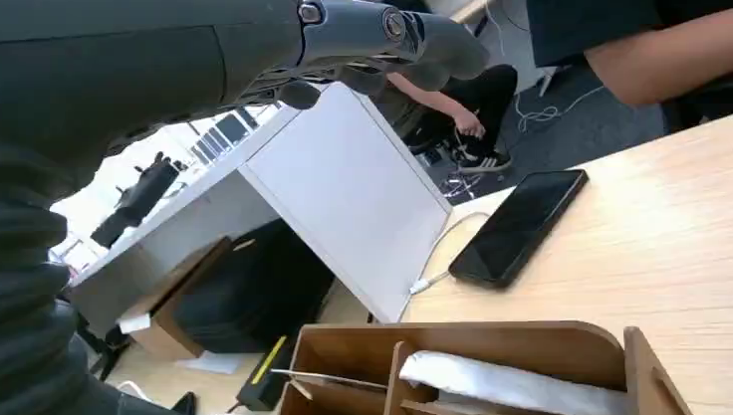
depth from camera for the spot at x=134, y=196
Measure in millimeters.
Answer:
I'd estimate 685 millimeters.
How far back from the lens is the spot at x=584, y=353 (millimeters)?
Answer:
It's 139 millimeters away.
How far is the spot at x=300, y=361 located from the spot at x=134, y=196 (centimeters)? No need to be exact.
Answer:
Roughly 55 centimeters in a straight line.
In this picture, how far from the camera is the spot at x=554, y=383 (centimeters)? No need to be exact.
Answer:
15 centimeters or so.
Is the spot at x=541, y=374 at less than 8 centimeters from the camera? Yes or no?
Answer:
no
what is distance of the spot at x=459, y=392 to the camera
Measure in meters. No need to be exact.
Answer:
0.16 meters, roughly.
